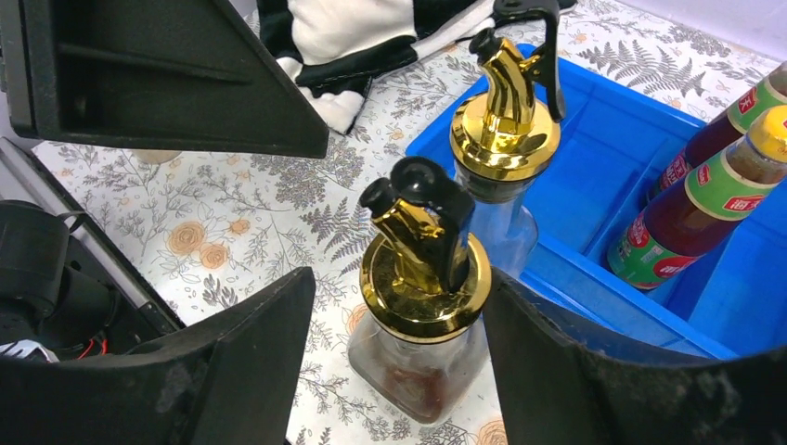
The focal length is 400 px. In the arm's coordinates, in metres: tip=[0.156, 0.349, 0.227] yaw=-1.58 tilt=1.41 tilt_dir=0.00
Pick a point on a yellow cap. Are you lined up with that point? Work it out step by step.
Yellow cap: at (768, 127)
Where the gripper would land, going straight down: (411, 381)
Error right in the image: about 0.196 m
Error up in the image: about 0.092 m
Image right, in the arm's axes = (cos(yaw), sin(yaw)) = (cos(-1.58), sin(-1.58)) = (-0.009, -1.000)
Image up, in the arm's axes = (-sin(yaw), cos(yaw)) = (1.000, -0.009)
Move = error right * image right + error up * image up = 0.196 * (-0.009, -1.000) + 0.092 * (1.000, -0.009) = (0.090, -0.197) m
Goal = tip + move = (0.156, 0.349) + (0.090, -0.197) = (0.246, 0.152) m
Distance to move = sqrt(0.090^2 + (-0.197)^2) = 0.217 m
Lined up (within 0.02 m)? 0.217 >= 0.02, so no
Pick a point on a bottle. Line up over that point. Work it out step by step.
Bottle: at (692, 215)
Where the gripper would land, going straight down: (411, 381)
Error right in the image: about 0.192 m
Error up in the image: about 0.081 m
Image right, in the arm's axes = (cos(yaw), sin(yaw)) = (cos(-1.58), sin(-1.58)) = (-0.009, -1.000)
Image up, in the arm's axes = (-sin(yaw), cos(yaw)) = (1.000, -0.009)
Move = error right * image right + error up * image up = 0.192 * (-0.009, -1.000) + 0.081 * (1.000, -0.009) = (0.079, -0.193) m
Goal = tip + move = (0.156, 0.349) + (0.079, -0.193) = (0.235, 0.156) m
Distance to move = sqrt(0.079^2 + (-0.193)^2) = 0.209 m
Lined up before moving (within 0.02 m)? 0.209 >= 0.02, so no
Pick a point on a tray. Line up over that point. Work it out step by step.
Tray: at (714, 312)
Where the gripper would land, going straight down: (411, 381)
Error right in the image: about 0.270 m
Error up in the image: about 0.053 m
Image right, in the arm's axes = (cos(yaw), sin(yaw)) = (cos(-1.58), sin(-1.58)) = (-0.009, -1.000)
Image up, in the arm's axes = (-sin(yaw), cos(yaw)) = (1.000, -0.009)
Move = error right * image right + error up * image up = 0.270 * (-0.009, -1.000) + 0.053 * (1.000, -0.009) = (0.051, -0.270) m
Goal = tip + move = (0.156, 0.349) + (0.051, -0.270) = (0.207, 0.079) m
Distance to move = sqrt(0.051^2 + (-0.270)^2) = 0.275 m
Lined up before moving (within 0.02 m)? 0.275 >= 0.02, so no
